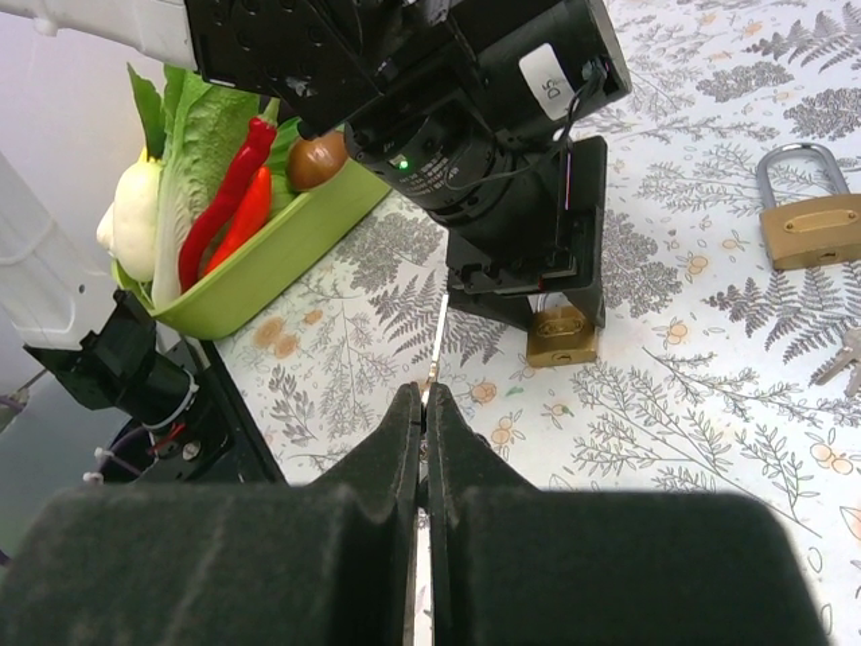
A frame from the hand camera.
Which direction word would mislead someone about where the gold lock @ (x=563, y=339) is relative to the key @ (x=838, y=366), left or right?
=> right
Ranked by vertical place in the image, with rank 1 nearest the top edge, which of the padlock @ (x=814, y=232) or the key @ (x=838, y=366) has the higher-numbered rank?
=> the key
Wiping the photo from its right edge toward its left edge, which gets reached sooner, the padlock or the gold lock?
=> the padlock
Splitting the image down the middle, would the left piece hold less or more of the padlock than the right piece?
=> less
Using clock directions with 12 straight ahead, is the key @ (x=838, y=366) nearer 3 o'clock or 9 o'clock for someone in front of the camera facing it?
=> 9 o'clock
